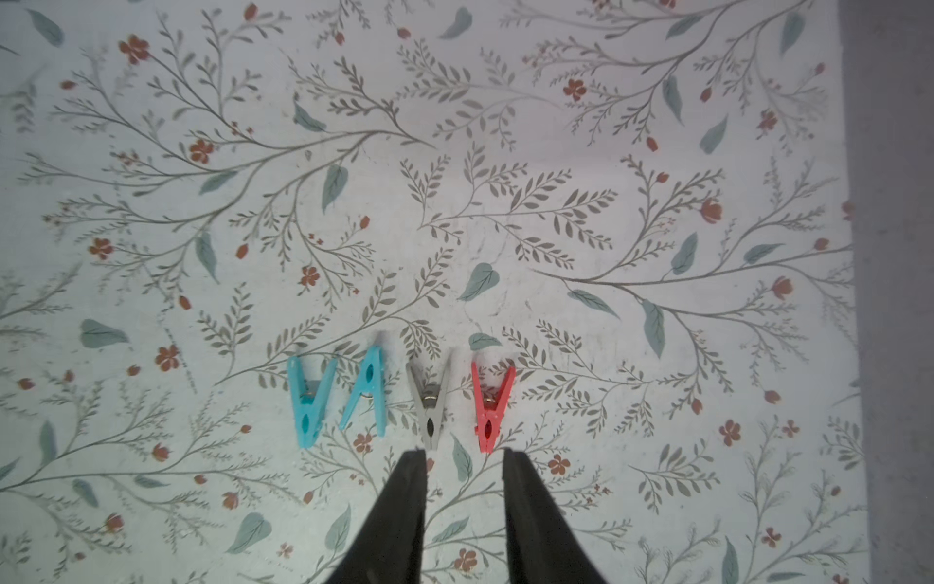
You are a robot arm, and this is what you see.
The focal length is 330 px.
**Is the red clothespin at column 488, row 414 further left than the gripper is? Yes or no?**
No

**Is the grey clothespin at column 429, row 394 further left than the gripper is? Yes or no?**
Yes

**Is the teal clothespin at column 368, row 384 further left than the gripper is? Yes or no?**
Yes

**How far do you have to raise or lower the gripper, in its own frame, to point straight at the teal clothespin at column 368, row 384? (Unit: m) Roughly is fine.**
Go 0.07 metres down.

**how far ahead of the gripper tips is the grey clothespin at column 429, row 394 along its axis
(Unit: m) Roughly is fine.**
Roughly 0.11 metres.

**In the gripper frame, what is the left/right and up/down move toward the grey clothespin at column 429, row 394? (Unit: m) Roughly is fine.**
It's 0.03 metres left and 0.08 metres down in the gripper's frame.

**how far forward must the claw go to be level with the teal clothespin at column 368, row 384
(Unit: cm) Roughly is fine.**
The teal clothespin at column 368, row 384: 11 centimetres.

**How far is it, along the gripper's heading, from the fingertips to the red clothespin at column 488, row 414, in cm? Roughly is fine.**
10 centimetres along the approach axis.

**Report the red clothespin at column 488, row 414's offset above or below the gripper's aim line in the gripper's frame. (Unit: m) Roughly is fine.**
For the arm to point straight at the red clothespin at column 488, row 414, its up/down shift in the gripper's own frame is 0.09 metres down.

